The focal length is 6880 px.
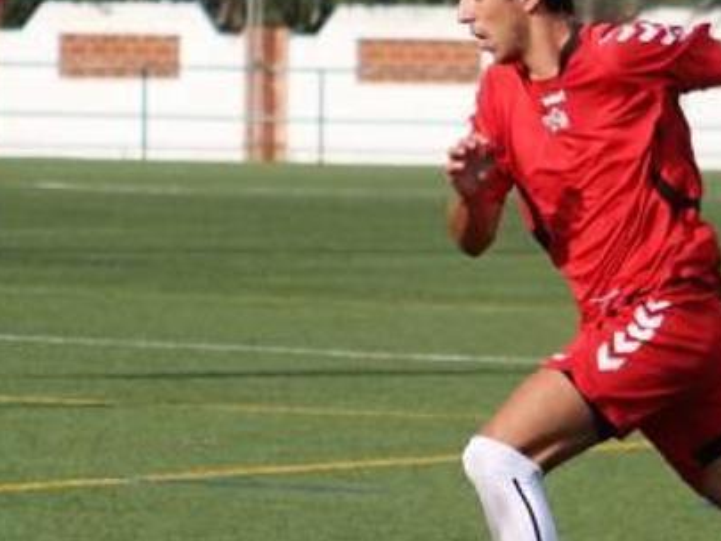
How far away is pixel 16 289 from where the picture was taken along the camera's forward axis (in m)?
45.8

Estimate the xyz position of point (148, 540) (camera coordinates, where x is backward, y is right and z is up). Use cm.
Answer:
(-2325, -72, -91)

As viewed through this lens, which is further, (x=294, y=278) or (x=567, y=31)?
(x=294, y=278)

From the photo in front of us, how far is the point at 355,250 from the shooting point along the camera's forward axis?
54853mm

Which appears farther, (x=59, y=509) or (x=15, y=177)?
(x=15, y=177)

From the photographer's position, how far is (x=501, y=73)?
639 inches

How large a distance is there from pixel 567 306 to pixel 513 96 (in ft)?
93.0

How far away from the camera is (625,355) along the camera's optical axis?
15.8 metres

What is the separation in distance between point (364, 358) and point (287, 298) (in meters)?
8.25

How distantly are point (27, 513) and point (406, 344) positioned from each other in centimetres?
1452

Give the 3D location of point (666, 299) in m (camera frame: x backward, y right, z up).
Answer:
(-15.85, 0.71, -0.07)

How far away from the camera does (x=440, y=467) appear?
2773cm

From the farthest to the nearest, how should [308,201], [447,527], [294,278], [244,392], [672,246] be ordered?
[308,201] → [294,278] → [244,392] → [447,527] → [672,246]

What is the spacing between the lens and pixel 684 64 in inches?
634

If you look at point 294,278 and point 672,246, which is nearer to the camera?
point 672,246

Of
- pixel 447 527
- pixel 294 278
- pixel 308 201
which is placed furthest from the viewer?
pixel 308 201

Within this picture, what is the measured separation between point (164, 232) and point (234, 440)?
97.3ft

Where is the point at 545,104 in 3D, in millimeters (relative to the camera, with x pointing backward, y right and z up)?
(-16045, 432, 388)

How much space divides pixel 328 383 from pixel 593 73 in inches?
720

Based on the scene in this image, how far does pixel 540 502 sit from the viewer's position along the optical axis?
51.3 feet

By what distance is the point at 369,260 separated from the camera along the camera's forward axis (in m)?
52.6

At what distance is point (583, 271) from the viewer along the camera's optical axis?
16013mm

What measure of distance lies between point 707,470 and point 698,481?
0.09 meters
